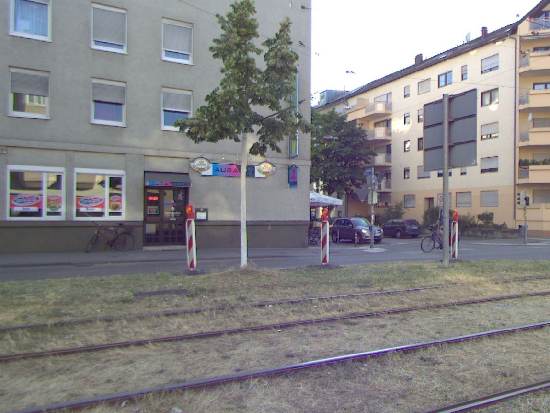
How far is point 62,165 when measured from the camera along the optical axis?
61.4ft

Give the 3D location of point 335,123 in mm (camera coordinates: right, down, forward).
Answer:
(6237, -8203, 48053)

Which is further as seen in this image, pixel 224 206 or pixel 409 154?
pixel 409 154

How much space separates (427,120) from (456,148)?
4.68 ft

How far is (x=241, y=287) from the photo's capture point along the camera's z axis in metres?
8.61

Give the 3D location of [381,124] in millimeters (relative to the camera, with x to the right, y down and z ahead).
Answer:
(11625, -8562, 50419)

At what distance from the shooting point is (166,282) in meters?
9.00

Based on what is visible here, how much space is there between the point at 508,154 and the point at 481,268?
29.5 metres

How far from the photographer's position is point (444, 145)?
11.6 meters

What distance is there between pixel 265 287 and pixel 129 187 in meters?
12.3

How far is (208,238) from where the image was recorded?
20694 millimetres

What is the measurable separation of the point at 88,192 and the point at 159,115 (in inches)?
155

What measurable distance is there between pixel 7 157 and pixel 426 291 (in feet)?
51.6

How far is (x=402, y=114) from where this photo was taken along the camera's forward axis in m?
48.9

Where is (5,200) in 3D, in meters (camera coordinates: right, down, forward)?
(-9.20, -0.19, 18.11)

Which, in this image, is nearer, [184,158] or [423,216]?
[184,158]

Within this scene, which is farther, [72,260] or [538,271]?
[72,260]

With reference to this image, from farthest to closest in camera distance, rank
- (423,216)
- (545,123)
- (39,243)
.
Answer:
(423,216)
(545,123)
(39,243)

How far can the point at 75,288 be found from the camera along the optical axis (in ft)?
27.2

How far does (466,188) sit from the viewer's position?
132ft

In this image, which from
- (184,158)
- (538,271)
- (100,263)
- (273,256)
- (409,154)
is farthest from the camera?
(409,154)

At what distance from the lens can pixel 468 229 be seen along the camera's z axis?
3508cm

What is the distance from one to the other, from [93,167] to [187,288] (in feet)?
40.2
